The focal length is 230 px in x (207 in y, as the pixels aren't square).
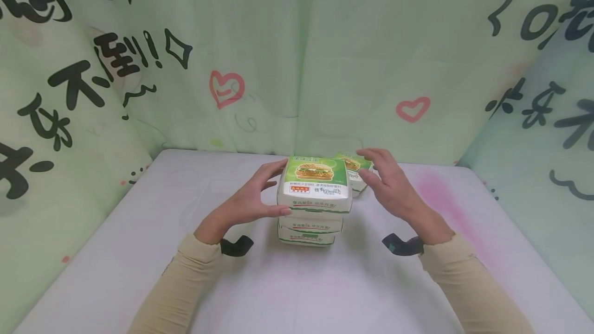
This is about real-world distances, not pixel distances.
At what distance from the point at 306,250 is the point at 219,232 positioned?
8.60 inches

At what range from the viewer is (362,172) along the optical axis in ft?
1.188

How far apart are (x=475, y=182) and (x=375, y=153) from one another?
0.483 meters

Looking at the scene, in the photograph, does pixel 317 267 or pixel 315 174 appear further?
pixel 317 267

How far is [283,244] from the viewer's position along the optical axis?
50.2cm

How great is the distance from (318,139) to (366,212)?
0.262 meters

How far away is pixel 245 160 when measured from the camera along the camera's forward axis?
717mm

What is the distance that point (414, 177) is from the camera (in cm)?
69.5

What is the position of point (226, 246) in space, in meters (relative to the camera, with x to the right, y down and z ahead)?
(-0.108, 0.151, 0.387)

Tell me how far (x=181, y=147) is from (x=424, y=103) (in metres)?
0.728

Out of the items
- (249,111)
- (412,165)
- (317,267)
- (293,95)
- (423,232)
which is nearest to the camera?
(423,232)

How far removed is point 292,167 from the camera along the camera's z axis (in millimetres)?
395

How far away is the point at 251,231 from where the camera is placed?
20.67 inches

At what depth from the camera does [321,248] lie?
497 millimetres

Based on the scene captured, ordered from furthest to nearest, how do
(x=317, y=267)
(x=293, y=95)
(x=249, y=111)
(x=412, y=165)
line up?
(x=412, y=165)
(x=249, y=111)
(x=293, y=95)
(x=317, y=267)

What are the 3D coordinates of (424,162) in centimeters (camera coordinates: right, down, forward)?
(44.0, -1.5, 73.4)

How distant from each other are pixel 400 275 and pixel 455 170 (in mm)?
461

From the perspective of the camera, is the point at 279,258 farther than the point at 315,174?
Yes

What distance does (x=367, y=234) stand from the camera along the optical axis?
0.525 m

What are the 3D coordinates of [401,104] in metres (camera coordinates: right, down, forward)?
(0.292, -0.180, 0.590)

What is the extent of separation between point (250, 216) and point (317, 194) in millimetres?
117

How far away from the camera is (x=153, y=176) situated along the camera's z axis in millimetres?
646

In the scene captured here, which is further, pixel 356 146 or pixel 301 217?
pixel 356 146
